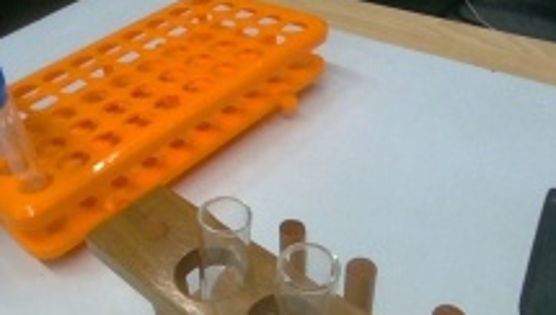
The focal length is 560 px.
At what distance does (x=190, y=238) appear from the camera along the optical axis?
0.593 feet

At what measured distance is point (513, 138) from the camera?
1.167 ft

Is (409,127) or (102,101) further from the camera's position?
(409,127)

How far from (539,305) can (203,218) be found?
9.0 cm

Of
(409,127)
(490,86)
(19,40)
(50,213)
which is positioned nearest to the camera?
(50,213)

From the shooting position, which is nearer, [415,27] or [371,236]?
[371,236]

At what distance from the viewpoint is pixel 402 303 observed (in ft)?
0.863

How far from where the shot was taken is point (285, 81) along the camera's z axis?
379 millimetres

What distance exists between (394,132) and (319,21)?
0.295ft

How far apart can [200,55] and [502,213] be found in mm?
197

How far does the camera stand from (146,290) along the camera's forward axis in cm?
16.8

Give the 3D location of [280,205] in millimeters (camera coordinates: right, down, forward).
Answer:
(0, 27, 317)

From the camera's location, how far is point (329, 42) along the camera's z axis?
18.24 inches

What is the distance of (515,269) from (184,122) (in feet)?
0.587

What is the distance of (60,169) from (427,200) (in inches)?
7.71

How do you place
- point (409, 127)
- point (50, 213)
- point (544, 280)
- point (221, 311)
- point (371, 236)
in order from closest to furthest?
point (544, 280), point (221, 311), point (50, 213), point (371, 236), point (409, 127)

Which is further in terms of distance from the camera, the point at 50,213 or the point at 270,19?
the point at 270,19

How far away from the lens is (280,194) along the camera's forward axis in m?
0.324

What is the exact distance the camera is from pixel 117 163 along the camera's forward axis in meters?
0.284

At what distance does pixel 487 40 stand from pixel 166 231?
39.1 centimetres

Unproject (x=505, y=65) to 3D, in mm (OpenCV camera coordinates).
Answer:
(169, -69, 460)

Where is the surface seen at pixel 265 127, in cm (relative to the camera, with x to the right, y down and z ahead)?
(-1.0, -1.9, 37.6)

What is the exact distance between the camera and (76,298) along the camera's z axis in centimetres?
26.8
